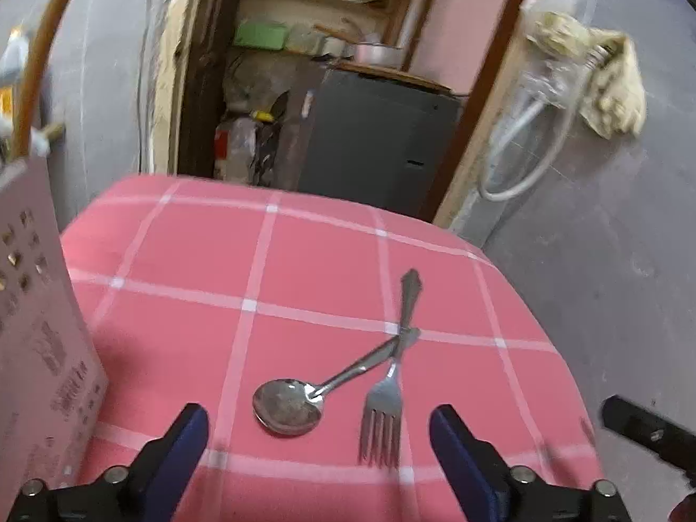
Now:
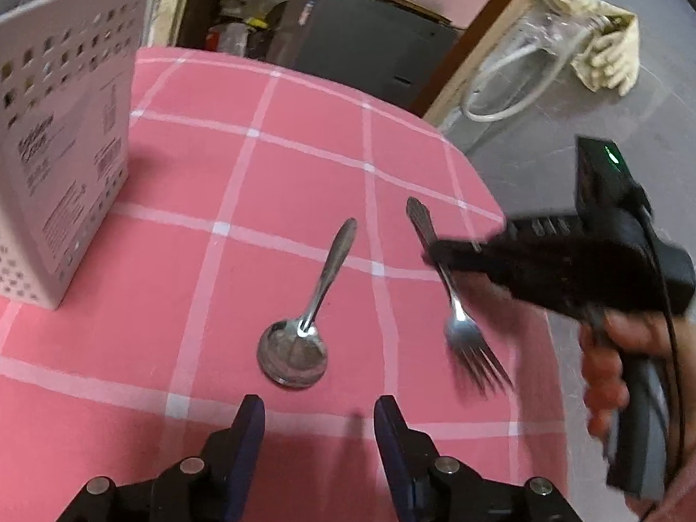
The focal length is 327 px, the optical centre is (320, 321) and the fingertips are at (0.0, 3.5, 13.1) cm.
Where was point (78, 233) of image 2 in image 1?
[62, 474]
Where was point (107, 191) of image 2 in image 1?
[83, 419]
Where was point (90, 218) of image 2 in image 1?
[71, 454]
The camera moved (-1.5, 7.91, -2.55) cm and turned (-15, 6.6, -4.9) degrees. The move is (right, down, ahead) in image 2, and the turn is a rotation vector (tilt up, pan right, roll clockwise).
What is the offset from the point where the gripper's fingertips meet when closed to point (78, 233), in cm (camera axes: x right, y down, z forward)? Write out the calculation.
Same point in image 1: (62, 474)
Lens distortion: too large to triangulate
Depth by eye ≈ 12.7 cm
Right of the camera ≈ -12.2 cm
Down from the camera ≈ -4.4 cm
Offset = (right, down, depth) − fingertips = (-12.2, -4.4, 12.7) − (0.0, 3.5, 13.1) = (-12.2, -7.9, -0.4) cm
Between the fingers? no
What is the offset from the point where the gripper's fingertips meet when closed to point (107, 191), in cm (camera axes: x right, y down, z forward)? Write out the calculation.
Same point in image 1: (83, 419)
Lens distortion: too large to triangulate
Depth by eye ≈ 14.7 cm
Right of the camera ≈ -12.2 cm
Down from the camera ≈ -7.4 cm
Offset = (right, down, depth) − fingertips = (-12.2, -7.4, 14.7) − (0.0, 3.5, 13.1) = (-12.2, -10.9, 1.6) cm
Between the fingers? no
